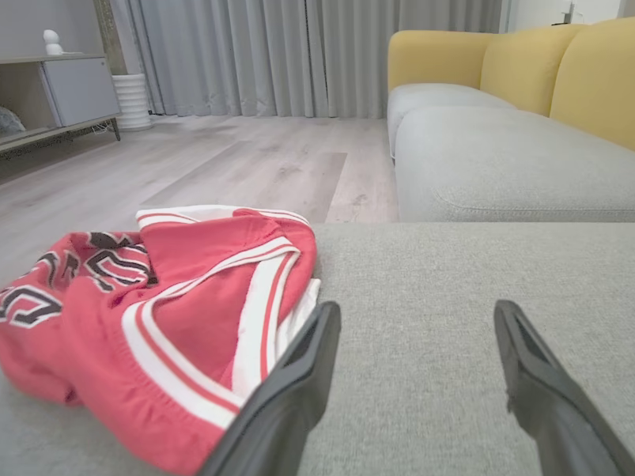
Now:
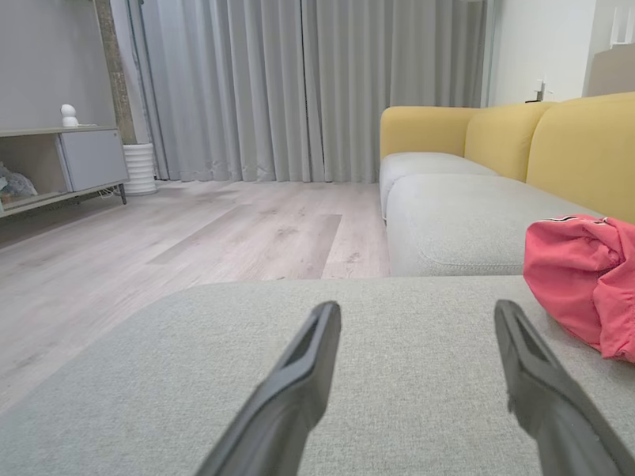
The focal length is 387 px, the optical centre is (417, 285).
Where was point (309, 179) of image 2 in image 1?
[312, 114]
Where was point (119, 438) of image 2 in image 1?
[53, 438]
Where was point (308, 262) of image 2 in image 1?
[311, 204]
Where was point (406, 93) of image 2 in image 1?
[417, 16]
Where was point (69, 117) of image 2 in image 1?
[52, 44]
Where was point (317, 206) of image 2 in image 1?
[321, 144]
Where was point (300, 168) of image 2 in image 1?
[302, 101]
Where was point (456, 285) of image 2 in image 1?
[483, 233]
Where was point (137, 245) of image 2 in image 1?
[131, 184]
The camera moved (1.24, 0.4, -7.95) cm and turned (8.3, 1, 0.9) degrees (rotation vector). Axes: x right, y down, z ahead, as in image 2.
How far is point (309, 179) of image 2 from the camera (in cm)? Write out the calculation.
In image 1: (312, 114)
Lens distortion: small
Corrected for the turn = (312, 114) rotated by (-8.3, -1, -0.9) degrees = (308, 178)
Parallax in x = 308 - 309 = -1 px, too small to triangulate
Estimated depth ≈ 374.8 cm
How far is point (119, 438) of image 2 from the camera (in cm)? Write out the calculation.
In image 1: (53, 438)
Lens distortion: too large to triangulate
Estimated depth ≈ 24.8 cm
